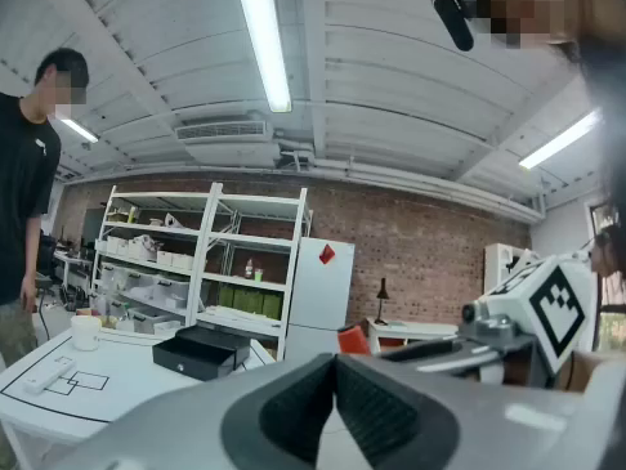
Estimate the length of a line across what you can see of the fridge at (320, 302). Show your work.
Physical span ≈ 54.3 cm
Edges: (291, 298), (347, 306)
Span in pixels = √((347 − 291)² + (306 − 298)²) = 57 px
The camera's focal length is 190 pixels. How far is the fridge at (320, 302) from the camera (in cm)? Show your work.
Depth = focal length × physical span ÷ span in pixels = 190 × 54.3 ÷ 57 = 181.0 cm
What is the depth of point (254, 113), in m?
1.483
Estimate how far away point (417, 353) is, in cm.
16.5
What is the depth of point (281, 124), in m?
2.094
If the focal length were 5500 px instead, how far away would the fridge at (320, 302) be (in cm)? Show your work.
Depth = focal length × physical span ÷ span in pixels = 5500 × 54.3 ÷ 57 = 5239.5 cm
